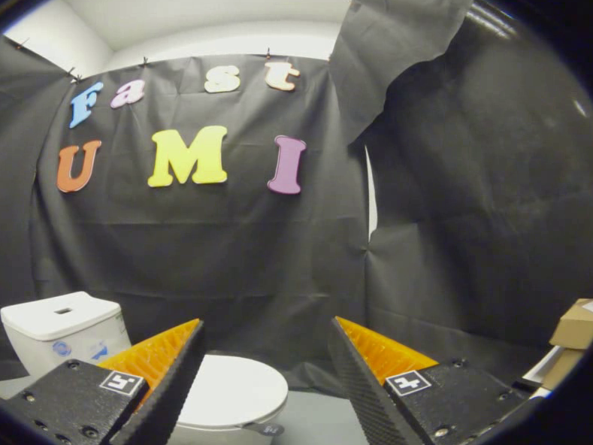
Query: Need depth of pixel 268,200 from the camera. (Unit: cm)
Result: Depth: 106.6 cm.
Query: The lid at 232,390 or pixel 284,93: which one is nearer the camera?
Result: It looks like the lid at 232,390 is nearer.
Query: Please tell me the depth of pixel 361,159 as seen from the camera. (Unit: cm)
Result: Pixel 361,159 sits about 103.2 cm away.
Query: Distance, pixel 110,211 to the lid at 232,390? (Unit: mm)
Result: The distance is about 1051 mm.
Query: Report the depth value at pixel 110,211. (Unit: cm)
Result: 92.6 cm or so.
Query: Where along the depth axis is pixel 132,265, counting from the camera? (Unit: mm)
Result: Pixel 132,265 sits about 945 mm away.
